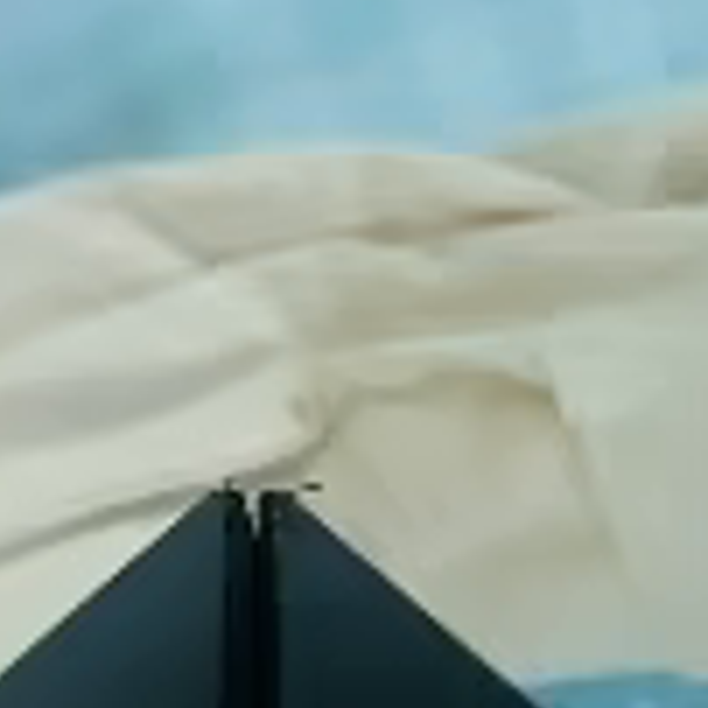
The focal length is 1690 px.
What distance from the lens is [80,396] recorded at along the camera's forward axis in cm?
42.4

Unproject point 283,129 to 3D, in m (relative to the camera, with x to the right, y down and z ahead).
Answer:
(-0.020, -0.063, 0.472)

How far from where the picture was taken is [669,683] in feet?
1.86

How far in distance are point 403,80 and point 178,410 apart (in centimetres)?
12.8

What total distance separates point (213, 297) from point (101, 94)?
62 millimetres

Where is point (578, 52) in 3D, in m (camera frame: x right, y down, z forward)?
(0.074, -0.099, 0.555)

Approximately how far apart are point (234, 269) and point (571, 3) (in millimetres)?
167

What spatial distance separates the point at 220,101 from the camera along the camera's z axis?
45.7 centimetres

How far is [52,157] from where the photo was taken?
0.42 m

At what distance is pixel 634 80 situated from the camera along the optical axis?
1.879ft

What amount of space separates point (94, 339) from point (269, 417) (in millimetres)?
57

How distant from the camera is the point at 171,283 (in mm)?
446

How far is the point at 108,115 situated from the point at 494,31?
0.15 metres

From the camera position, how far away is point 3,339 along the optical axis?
0.41 meters

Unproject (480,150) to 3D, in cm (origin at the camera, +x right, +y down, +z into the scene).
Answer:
(3.9, -6.3, 52.0)

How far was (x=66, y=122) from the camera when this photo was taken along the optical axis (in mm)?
426

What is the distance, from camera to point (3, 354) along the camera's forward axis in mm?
411

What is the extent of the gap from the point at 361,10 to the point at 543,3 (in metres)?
0.08
